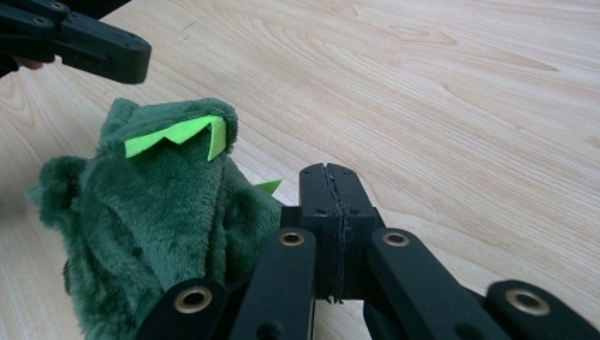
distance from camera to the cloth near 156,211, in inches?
About 3.5 in
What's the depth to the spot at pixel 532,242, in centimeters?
About 15.3 cm
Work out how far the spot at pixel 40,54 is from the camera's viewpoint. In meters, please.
About 0.149 m
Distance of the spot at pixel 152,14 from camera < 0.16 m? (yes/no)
No
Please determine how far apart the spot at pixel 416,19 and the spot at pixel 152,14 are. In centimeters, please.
About 32.0 cm
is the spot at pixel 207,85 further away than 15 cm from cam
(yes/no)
Yes
